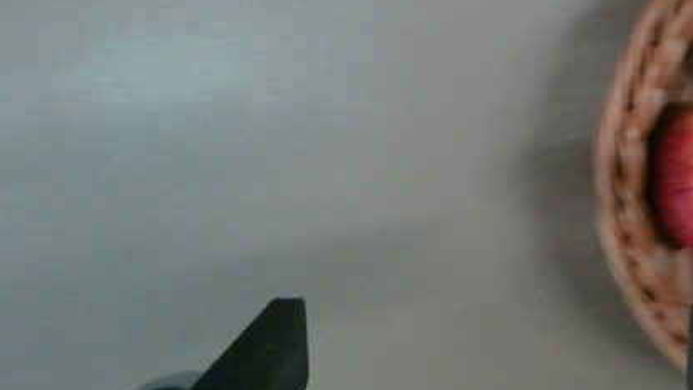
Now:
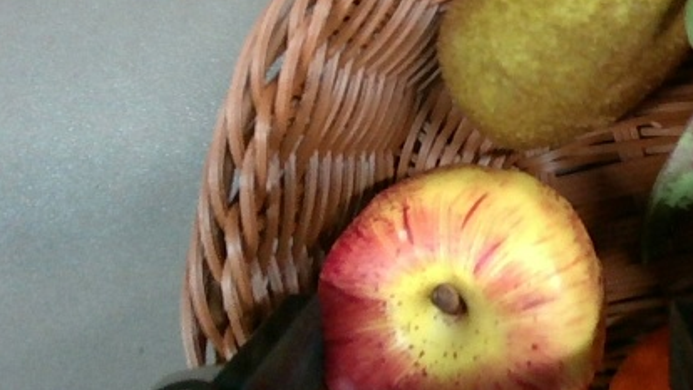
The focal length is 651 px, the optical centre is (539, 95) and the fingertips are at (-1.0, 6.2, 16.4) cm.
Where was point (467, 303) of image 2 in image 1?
out of view
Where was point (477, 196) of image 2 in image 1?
out of view
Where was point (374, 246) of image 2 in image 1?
out of view
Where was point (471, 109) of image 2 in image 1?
out of view
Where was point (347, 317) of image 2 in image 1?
[687, 177]
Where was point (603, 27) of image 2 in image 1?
out of view
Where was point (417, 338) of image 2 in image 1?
out of view
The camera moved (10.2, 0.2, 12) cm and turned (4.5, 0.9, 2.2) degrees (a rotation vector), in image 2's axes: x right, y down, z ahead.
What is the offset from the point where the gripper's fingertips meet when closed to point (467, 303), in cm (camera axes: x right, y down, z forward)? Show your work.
Match in image 1: out of view, so can't triangulate
Depth by eye ≈ 14.5 cm
Right of the camera = (x - centre x) · depth / focal length = (467 - 539) · 14.5 / 651 = -1.6 cm
Down from the camera = (y - centre y) · depth / focal length = (303 - 95) · 14.5 / 651 = 4.6 cm
From the fingertips = (right, down, depth) - fingertips = (-1.6, 4.6, 14.5) - (-1.0, 6.2, 16.4) = (-0.6, -1.6, -1.9) cm
Between the fingers? maybe
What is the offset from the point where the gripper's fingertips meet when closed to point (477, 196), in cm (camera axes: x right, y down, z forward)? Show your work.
Match in image 1: out of view, so can't triangulate
Depth by eye ≈ 14.7 cm
Right of the camera = (x - centre x) · depth / focal length = (477 - 539) · 14.7 / 651 = -1.4 cm
Down from the camera = (y - centre y) · depth / focal length = (196 - 95) · 14.7 / 651 = 2.3 cm
From the fingertips = (right, down, depth) - fingertips = (-1.4, 2.3, 14.7) - (-1.0, 6.2, 16.4) = (-0.4, -3.9, -1.7) cm
Between the fingers? no
